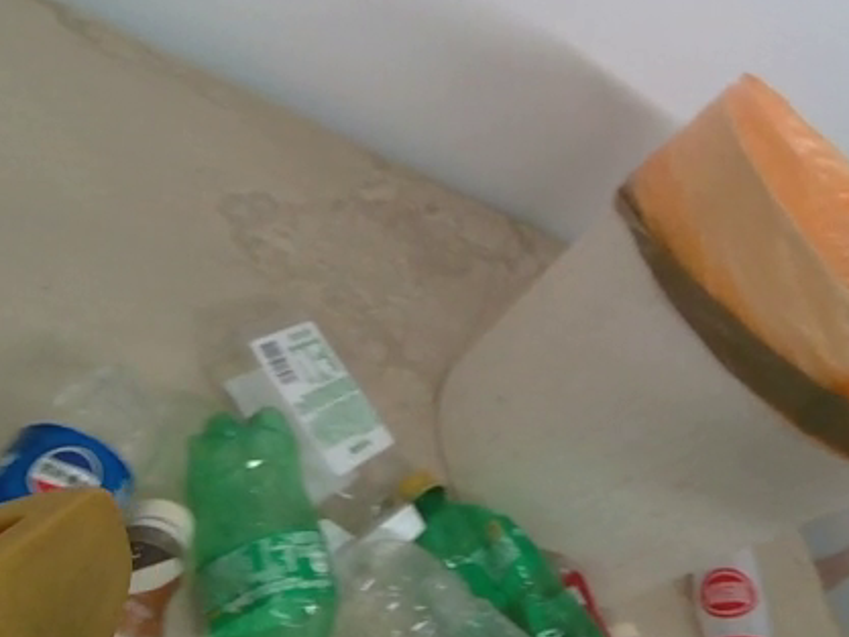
Should the gripper move right or left so that it ends up closer to the blue Pepsi label?
Answer: left
would moving the green bottle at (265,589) left put more distance between it and the gripper? Return a boolean.
Answer: true
In this wrist camera shot, should the white cap at (161,515) be moved to the right or to the left to line up with the gripper?
Answer: right
Answer up or down. In the frame, which way is the green bottle from the blue Pepsi label?
Answer: down
gripper goes 37 cm forward, fingertips short of the green bottle? Return a boolean.
Answer: false
